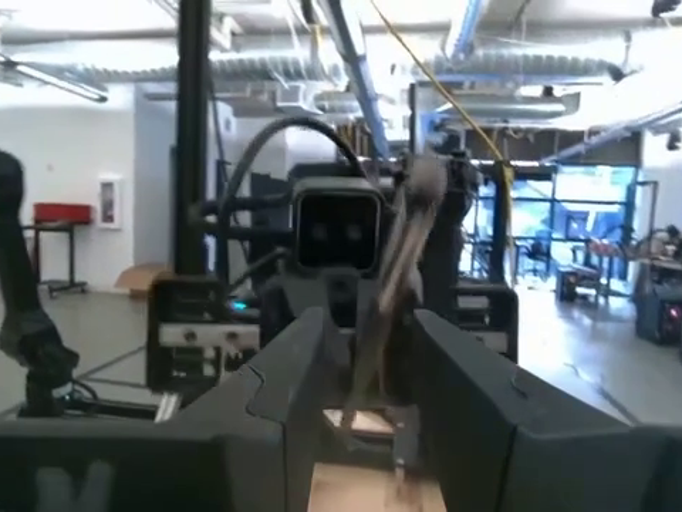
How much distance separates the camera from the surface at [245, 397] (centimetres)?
I'd estimate 6 centimetres.

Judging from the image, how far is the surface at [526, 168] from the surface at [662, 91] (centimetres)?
Estimated: 138 centimetres.

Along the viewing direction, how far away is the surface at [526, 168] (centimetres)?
It's about 520 centimetres away.

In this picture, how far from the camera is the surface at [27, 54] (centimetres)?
Depth: 437 centimetres.

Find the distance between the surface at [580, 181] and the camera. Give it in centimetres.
The surface at [580, 181] sits about 516 centimetres away.

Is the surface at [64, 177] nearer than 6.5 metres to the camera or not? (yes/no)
yes

